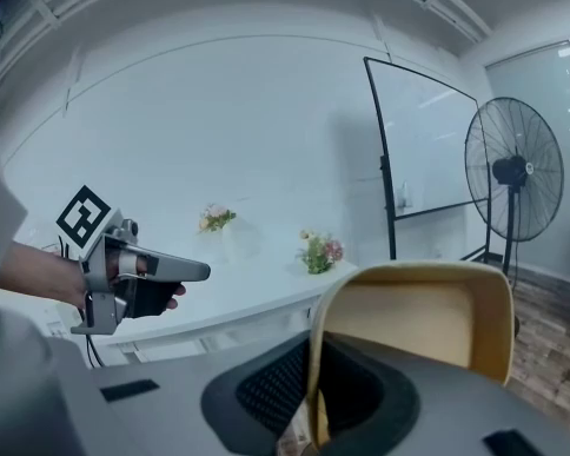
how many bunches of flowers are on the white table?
there are two bunches of flowers on the table.
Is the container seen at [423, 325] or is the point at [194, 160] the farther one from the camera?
the point at [194, 160]
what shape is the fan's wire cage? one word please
round
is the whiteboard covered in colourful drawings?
no, the whiteboard doesn't have any colourful drawings on it.
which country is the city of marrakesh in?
marrakesh is in morocco.
